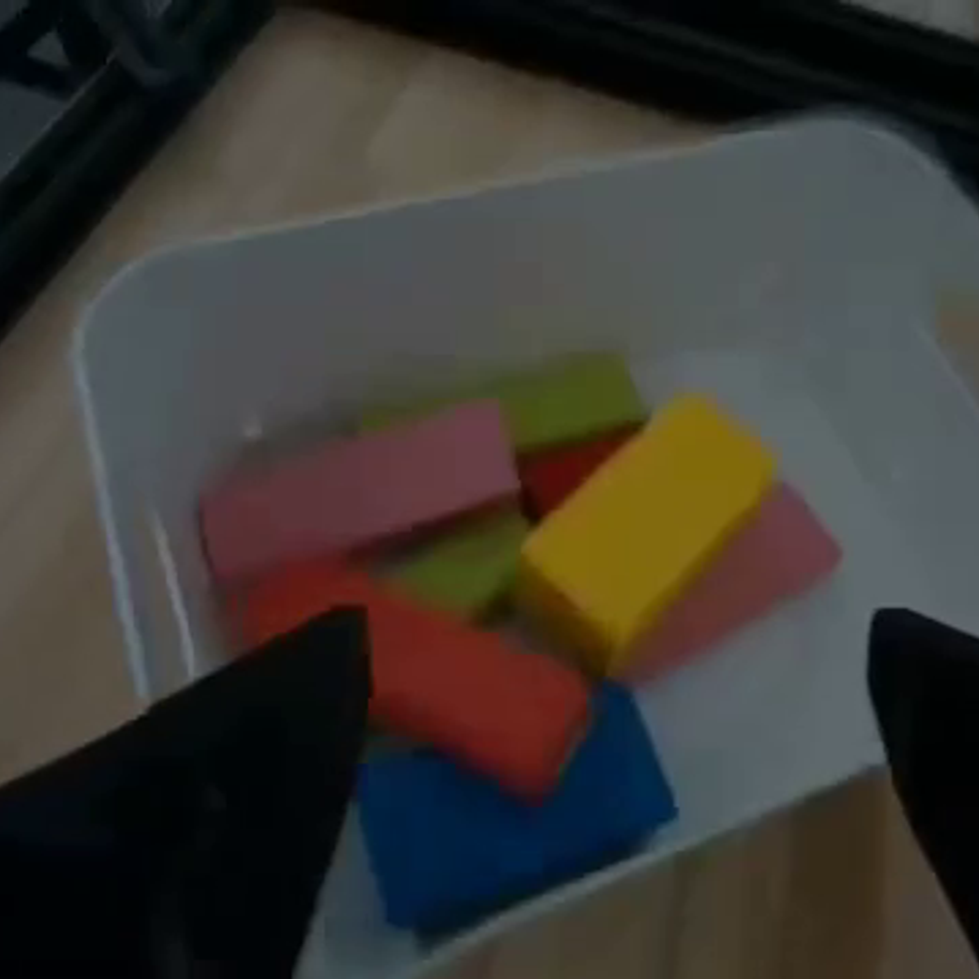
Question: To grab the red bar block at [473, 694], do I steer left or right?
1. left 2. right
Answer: 1

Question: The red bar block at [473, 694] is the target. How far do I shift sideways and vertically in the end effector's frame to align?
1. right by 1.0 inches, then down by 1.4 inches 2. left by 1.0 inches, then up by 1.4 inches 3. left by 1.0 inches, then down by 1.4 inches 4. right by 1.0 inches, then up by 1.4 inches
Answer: 3

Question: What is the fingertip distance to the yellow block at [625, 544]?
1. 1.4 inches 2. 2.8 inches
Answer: 2

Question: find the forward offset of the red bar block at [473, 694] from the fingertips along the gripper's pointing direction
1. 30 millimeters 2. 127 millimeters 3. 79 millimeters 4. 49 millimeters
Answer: 4

